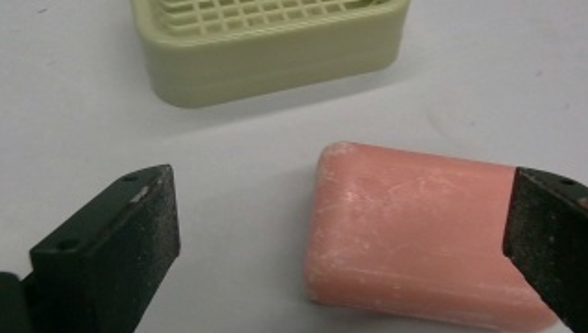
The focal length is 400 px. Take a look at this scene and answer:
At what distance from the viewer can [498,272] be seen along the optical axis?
11.4 centimetres

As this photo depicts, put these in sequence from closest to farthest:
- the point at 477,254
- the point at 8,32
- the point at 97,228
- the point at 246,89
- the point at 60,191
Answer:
the point at 97,228 → the point at 477,254 → the point at 60,191 → the point at 246,89 → the point at 8,32

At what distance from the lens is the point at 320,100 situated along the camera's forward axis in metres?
0.185

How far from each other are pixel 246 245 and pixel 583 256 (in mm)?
104

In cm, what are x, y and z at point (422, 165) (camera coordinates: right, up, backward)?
(4.3, 0.0, -13.3)

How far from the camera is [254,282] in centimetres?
14.0

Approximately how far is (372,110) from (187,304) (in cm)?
11.2

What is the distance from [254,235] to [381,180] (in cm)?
5.2

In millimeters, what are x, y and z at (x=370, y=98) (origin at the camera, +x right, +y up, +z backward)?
(36, 32, -187)

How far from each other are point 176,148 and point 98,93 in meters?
0.049

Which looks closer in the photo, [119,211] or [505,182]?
[119,211]

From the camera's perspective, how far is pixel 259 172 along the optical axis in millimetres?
163

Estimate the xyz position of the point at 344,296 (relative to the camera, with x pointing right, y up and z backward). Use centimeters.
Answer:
(1.5, -3.9, -11.9)

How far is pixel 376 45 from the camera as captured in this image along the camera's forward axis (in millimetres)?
184

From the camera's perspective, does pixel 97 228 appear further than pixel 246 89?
No

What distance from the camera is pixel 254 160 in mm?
166

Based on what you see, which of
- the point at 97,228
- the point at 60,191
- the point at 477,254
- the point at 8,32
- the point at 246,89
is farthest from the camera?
the point at 8,32

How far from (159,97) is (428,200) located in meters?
0.123

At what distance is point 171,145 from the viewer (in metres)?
0.168

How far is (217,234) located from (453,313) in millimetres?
84

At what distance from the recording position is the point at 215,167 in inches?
6.45

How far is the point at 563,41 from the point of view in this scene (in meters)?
0.217

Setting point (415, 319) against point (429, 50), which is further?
point (429, 50)
